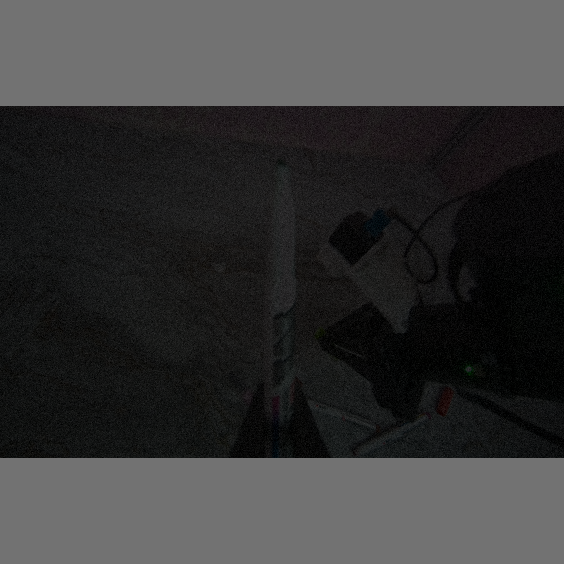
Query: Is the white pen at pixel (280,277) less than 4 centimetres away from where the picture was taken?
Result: no
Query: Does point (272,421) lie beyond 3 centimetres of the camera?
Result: yes
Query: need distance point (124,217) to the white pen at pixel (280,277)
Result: about 35.0 centimetres
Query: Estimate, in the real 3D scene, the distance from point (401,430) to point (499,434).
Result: about 18.0 centimetres
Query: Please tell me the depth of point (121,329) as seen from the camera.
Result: about 23.5 centimetres
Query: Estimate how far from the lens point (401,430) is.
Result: about 26.2 centimetres
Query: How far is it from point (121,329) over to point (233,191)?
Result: about 27.9 centimetres
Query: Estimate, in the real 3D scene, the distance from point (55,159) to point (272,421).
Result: about 48.6 centimetres
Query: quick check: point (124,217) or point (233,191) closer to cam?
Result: point (124,217)
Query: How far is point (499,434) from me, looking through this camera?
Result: about 30.0 centimetres
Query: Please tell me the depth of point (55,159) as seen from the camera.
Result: about 31.4 centimetres
